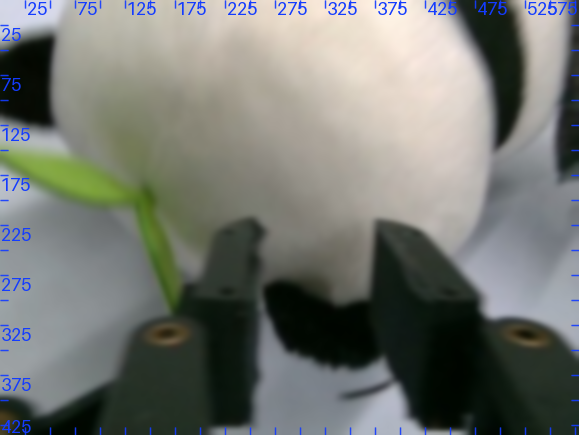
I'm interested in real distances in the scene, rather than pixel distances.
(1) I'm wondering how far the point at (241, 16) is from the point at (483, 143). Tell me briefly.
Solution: Close to 7.2 cm.
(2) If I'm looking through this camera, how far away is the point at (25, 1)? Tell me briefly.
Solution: Its depth is about 24.9 cm.
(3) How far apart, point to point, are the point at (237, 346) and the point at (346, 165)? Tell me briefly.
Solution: Straight line: 5.4 cm.
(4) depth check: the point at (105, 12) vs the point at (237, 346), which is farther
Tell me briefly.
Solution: Probably the point at (105, 12).
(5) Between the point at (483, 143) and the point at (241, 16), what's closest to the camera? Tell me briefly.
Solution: The point at (241, 16) is nearer the lens.
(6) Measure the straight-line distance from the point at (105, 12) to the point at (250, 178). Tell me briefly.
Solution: About 5.1 cm apart.
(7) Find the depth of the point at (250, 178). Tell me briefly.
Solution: 11.3 cm.
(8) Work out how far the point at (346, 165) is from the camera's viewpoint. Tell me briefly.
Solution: 11.2 cm, roughly.
